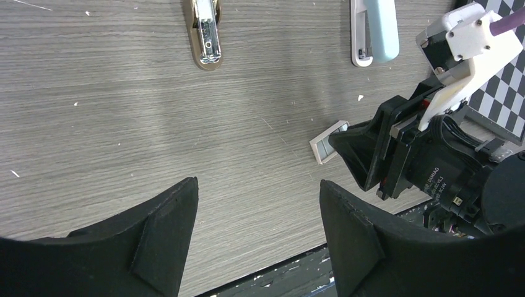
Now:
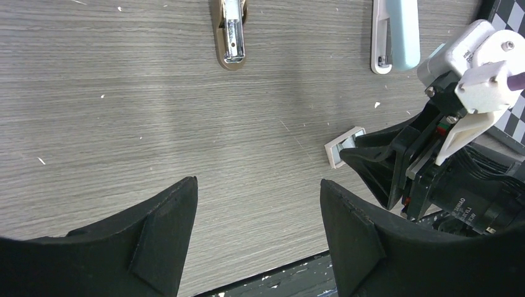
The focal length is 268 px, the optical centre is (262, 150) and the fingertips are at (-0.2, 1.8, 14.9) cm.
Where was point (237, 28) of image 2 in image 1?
[211, 28]
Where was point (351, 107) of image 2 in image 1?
[335, 101]
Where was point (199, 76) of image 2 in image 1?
[175, 78]
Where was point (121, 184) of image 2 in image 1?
[102, 192]
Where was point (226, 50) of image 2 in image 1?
[201, 50]
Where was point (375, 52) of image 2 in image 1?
[355, 45]
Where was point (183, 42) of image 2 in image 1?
[156, 45]
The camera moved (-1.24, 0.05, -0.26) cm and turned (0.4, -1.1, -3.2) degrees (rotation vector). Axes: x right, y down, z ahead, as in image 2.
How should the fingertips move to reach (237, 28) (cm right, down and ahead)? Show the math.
Same point in image 1: (211, 28)
Lens distortion: small
Corrected for the turn = (211, 28) rotated by (-0.4, 1.1, 3.2) degrees = (223, 28)
Disparity in x = 223 - 237 = -14 px
Pixels from centre = 223 - 262 = -39 px
Depth = (focal length * move right - pixels from centre * move ahead) / disparity = (268 * (-1.24) - (-39) * (-0.26)) / (-14) = (-332.32 - 10.14) / (-14) = -342.46 / (-14) = 24.5 cm
Right of the camera = (x - centre x) * depth / focal length = (237 - 262) * 24.5 / 268 = -2.3 cm
Down from the camera = (y - centre y) * depth / focal length = (28 - 150) * 24.5 / 268 = -11.2 cm
Offset = (right, down, depth) - fingertips = (-2.3, -11.2, 24.5) - (-0.2, 1.8, 14.9) = (-2.1, -13.0, 9.6) cm
Is that point where the fingertips would close? no
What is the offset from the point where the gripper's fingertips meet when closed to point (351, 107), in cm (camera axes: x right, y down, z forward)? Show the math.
Same point in image 1: (335, 101)
Lens distortion: small
Corrected for the turn = (335, 101) rotated by (-0.4, 1.1, 3.2) degrees = (343, 107)
Disparity in x = 343 - 351 = -8 px, too small to triangulate
Depth: about 33.7 cm
Right of the camera = (x - centre x) * depth / focal length = (351 - 262) * 33.7 / 268 = 11.2 cm
Down from the camera = (y - centre y) * depth / focal length = (107 - 150) * 33.7 / 268 = -5.4 cm
Offset = (right, down, depth) - fingertips = (11.2, -5.4, 33.7) - (-0.2, 1.8, 14.9) = (11.4, -7.2, 18.8) cm
Is that point where the fingertips would close? no
